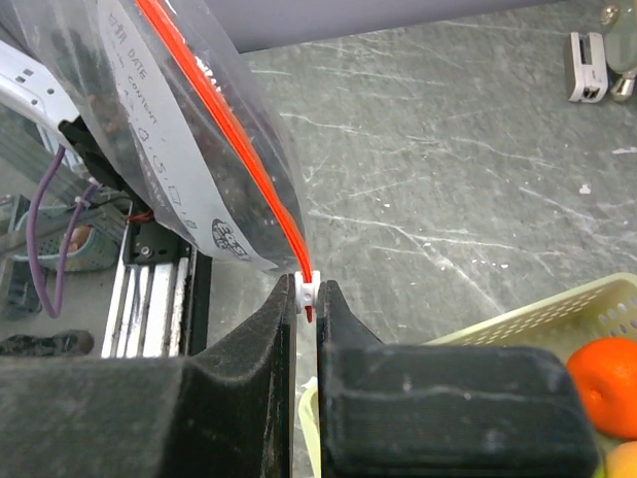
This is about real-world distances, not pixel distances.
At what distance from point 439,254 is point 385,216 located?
0.076 meters

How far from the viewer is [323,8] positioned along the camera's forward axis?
2.016 ft

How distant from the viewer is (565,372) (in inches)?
1.29

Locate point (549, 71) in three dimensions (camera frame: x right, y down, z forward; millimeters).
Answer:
(308, -224, 526)

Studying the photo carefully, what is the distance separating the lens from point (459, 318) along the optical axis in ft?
1.323

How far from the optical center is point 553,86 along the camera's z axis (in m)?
0.515

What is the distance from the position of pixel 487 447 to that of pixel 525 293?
426 mm

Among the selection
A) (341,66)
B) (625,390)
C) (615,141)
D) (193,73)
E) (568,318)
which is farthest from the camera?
(341,66)

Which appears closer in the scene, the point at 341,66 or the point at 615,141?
the point at 615,141

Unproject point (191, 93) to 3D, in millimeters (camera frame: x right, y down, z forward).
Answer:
(-50, -57, 160)

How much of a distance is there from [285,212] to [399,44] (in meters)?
0.540

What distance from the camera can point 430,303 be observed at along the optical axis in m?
0.415

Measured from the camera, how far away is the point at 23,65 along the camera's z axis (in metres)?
0.394

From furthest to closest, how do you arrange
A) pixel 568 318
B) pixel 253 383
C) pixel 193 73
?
pixel 568 318 > pixel 193 73 > pixel 253 383

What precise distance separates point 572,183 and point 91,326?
4.671 ft

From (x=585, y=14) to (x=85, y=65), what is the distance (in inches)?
25.91

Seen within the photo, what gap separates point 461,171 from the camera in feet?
1.570

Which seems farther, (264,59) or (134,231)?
(264,59)

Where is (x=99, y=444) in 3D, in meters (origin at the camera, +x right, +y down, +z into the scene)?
(-0.016, 0.015, 0.030)

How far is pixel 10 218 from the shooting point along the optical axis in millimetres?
1379

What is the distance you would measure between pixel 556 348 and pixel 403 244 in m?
0.178

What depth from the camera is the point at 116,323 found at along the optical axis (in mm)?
458

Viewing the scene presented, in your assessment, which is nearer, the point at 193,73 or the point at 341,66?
the point at 193,73
